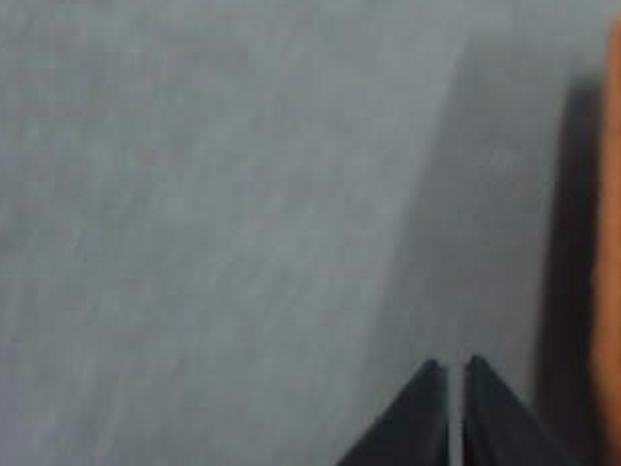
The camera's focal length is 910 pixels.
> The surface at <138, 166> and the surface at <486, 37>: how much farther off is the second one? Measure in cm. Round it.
16 cm
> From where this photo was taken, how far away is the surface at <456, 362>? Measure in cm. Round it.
31 cm
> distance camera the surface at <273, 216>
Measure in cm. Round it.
34 cm
